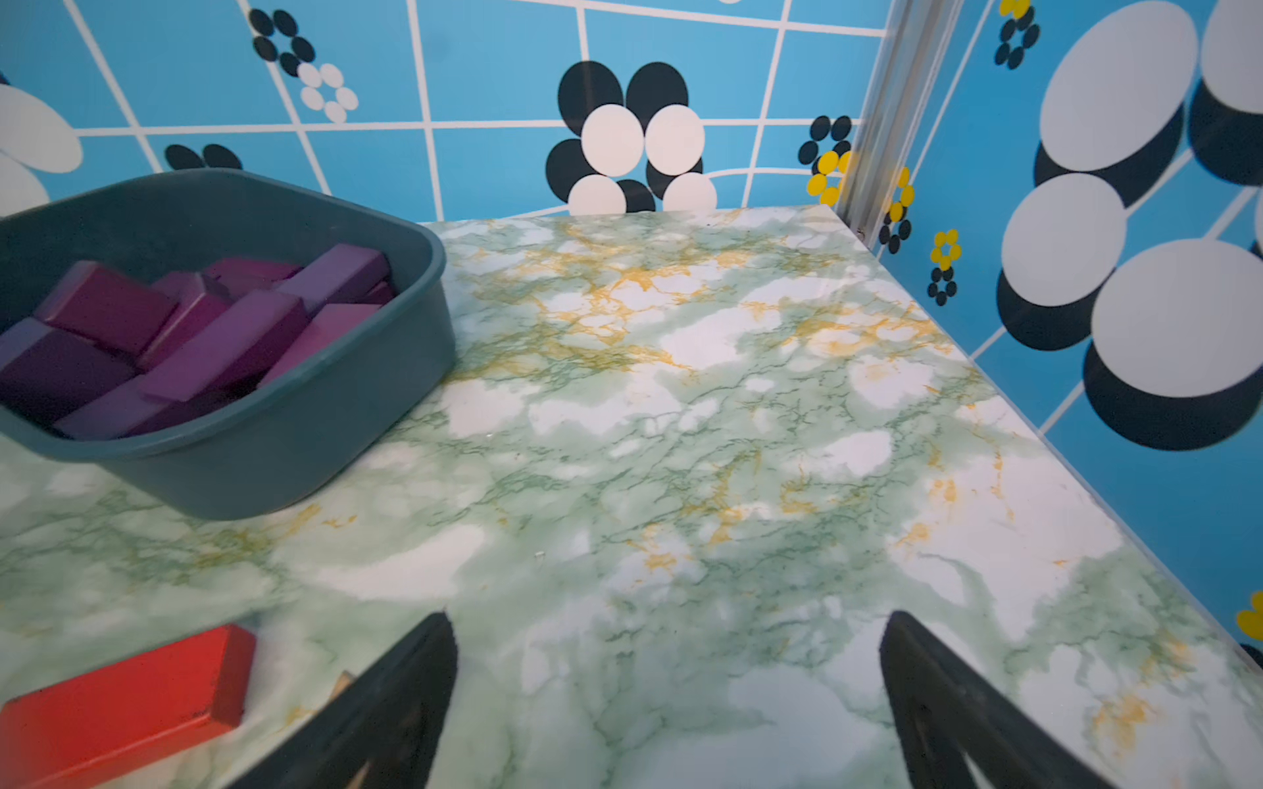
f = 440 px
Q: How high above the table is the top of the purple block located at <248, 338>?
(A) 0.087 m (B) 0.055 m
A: B
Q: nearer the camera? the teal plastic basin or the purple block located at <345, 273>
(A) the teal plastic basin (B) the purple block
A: A
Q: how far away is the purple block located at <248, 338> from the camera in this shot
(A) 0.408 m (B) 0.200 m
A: B
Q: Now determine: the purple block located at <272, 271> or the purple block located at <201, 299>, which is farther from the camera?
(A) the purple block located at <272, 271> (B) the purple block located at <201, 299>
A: A
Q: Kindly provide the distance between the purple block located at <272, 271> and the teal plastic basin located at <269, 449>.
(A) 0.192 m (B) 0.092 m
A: A
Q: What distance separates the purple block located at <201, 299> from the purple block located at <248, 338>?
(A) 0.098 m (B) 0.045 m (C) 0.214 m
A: B
